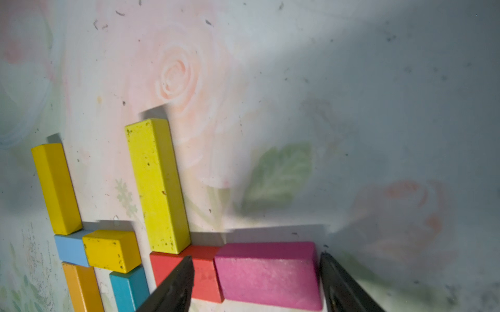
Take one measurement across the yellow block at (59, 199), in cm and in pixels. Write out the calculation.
Real size ≈ 9.0 cm
Edge pixels: (45, 144), (69, 233)
Size in pixels = √((69 - 45)² + (233 - 144)²) = 92 px
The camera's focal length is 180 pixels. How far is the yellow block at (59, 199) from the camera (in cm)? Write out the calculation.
Distance = focal length × real size / size in pixels = 180 × 9.0 / 92 = 17.6 cm
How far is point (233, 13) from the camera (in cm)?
9.8
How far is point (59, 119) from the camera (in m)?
0.187
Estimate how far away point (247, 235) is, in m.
0.115
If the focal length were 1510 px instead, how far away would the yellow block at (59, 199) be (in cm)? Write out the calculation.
Distance = focal length × real size / size in pixels = 1510 × 9.0 / 92 = 147.7 cm
